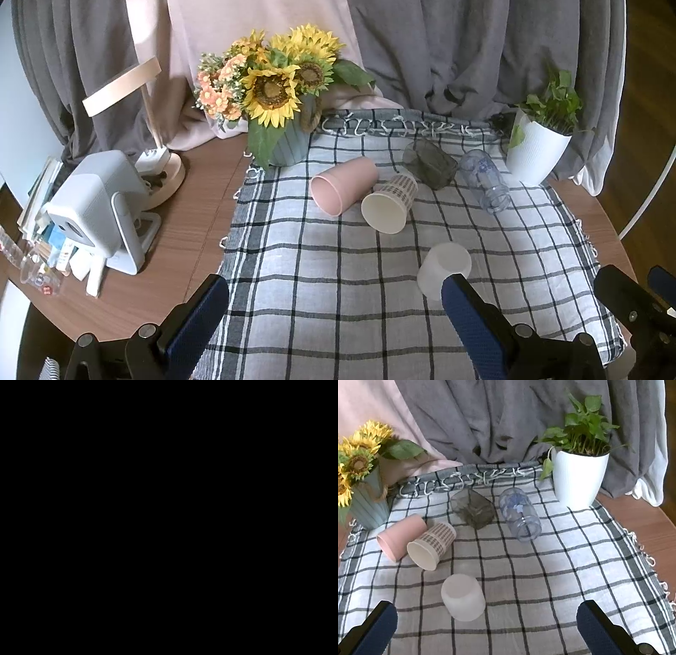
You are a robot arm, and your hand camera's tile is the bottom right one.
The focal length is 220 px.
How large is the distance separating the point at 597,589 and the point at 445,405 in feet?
1.716

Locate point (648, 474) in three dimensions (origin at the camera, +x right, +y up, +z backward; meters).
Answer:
(0.418, 0.134, -0.542)

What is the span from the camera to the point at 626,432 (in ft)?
1.502

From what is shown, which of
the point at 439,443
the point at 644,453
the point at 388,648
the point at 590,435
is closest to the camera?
the point at 388,648

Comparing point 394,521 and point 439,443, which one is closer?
point 394,521

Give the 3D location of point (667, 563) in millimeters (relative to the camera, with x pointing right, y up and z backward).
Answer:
(372, -92, -396)

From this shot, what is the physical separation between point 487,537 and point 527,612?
0.199 m

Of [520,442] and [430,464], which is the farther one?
[430,464]

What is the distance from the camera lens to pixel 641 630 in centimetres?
29.1

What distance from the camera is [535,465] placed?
64.8 cm

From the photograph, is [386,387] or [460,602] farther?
[386,387]

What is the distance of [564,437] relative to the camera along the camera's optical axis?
0.430 metres

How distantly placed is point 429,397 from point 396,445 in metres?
0.154

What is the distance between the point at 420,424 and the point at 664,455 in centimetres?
69.9

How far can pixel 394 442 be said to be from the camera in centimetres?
50.8

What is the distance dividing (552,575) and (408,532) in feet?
1.013

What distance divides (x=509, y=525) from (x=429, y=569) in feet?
0.612

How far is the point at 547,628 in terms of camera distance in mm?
318

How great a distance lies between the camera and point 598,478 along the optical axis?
18.78 inches

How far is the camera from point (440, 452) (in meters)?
0.652

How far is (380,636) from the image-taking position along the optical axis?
0.257 feet

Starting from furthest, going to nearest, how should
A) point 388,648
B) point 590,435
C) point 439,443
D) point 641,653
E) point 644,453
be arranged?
point 439,443, point 644,453, point 590,435, point 388,648, point 641,653

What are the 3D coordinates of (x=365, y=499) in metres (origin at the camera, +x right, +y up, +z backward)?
(-0.344, 0.053, -0.458)
